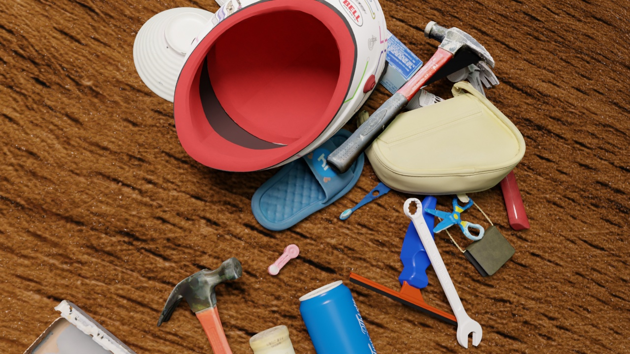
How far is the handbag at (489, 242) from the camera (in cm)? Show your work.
Endpoints: (433, 208), (492, 274)
Actual size ≈ 15.4 cm
Apparent size = √((492 − 433)² + (274 − 208)²) = 89 px
Focal length ≈ 450 px
Depth = focal length × actual size ÷ apparent size = 450 × 15.4 ÷ 89 = 77.9 cm
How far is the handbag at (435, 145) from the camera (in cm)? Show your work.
Endpoints: (392, 188), (485, 96)
Actual size ≈ 21.5 cm
Apparent size = √((485 − 392)² + (188 − 96)²) = 131 px
Depth = focal length × actual size ÷ apparent size = 450 × 21.5 ÷ 131 = 73.9 cm
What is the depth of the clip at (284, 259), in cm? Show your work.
Endpoints: (268, 272), (297, 246)
Actual size ≈ 5.9 cm
Apparent size = √((297 − 268)² + (272 − 246)²) = 39 px
Depth = focal length × actual size ÷ apparent size = 450 × 5.9 ÷ 39 = 68.1 cm
